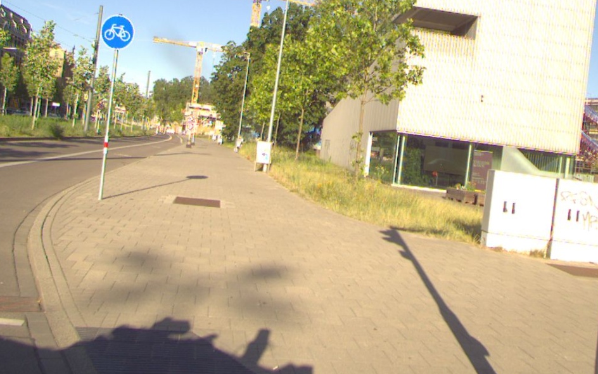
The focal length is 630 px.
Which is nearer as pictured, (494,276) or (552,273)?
(494,276)

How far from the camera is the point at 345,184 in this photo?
16.3m

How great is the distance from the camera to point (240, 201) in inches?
539

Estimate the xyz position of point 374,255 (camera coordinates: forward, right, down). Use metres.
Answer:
(9.02, 1.09, 0.94)

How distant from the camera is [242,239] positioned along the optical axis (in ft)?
29.6

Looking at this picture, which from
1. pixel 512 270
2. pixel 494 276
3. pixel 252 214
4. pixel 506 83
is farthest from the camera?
pixel 506 83

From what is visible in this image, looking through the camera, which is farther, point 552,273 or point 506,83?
point 506,83

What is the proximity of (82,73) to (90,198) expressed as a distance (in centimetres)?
3613

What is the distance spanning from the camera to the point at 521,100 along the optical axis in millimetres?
30654

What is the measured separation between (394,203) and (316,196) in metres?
1.96

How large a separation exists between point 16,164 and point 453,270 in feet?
44.9

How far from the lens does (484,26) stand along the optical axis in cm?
3025

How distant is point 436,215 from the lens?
15.1 meters

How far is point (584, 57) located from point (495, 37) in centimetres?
472

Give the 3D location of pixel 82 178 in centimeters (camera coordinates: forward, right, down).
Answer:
(1659, -562, -23)

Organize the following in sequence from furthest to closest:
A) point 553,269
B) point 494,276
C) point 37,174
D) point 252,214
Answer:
point 37,174
point 252,214
point 553,269
point 494,276

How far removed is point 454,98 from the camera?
30.4m

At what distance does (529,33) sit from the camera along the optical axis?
3044 cm

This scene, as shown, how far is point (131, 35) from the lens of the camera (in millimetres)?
11141

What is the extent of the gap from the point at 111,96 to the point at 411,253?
50.1 m

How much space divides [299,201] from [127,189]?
3988 millimetres

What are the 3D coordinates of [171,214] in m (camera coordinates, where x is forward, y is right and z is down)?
(10.64, -2.12, 0.44)

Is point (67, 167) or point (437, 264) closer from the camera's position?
point (437, 264)
